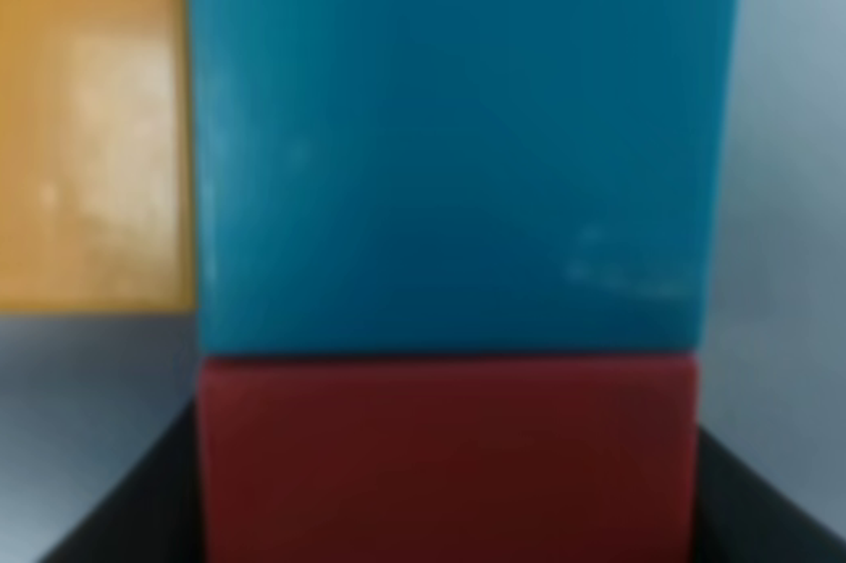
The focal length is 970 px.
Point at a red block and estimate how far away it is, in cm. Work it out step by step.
Pixel: (449, 458)
Opposite edges: (201, 458), (695, 458)
Span in pixels = 695 − 201 = 494 px
Physical span ≈ 4.3 cm
Depth = focal length × physical span ÷ span in pixels = 970 × 4.3 ÷ 494 = 8.4 cm
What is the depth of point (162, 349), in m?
0.12
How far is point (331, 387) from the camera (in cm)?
8.3
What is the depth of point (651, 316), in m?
0.08
